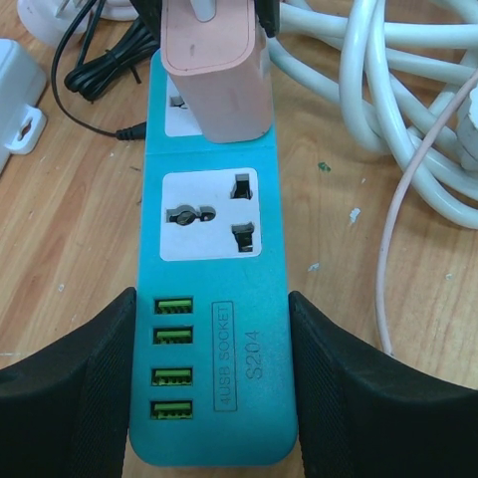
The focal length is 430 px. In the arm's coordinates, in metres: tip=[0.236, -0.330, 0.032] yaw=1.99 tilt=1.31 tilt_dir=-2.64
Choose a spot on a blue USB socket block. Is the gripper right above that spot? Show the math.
Blue USB socket block: pixel (211, 382)
Spot straight below the gripper: (218, 296)
Gap right in the picture ≈ 0.003 m
Gap up in the picture ≈ -0.030 m
Picture right, in the arm's axes = (cos(yaw), sin(yaw)) = (cos(1.99), sin(1.99)) = (-0.407, 0.913)
Picture up, in the arm's axes = (-sin(yaw), cos(yaw)) = (-0.913, -0.407)
Move = gap right · picture right + gap up · picture up = 0.003 · (-0.407, 0.913) + (-0.030) · (-0.913, -0.407) = (0.026, 0.015) m
Target = tip + move = (0.236, -0.330) + (0.026, 0.015) = (0.262, -0.315) m
Length of the move = √(0.026² + 0.015²) = 0.030 m
Lined up (within 0.02 m)? 0.030 ≥ 0.02, so no
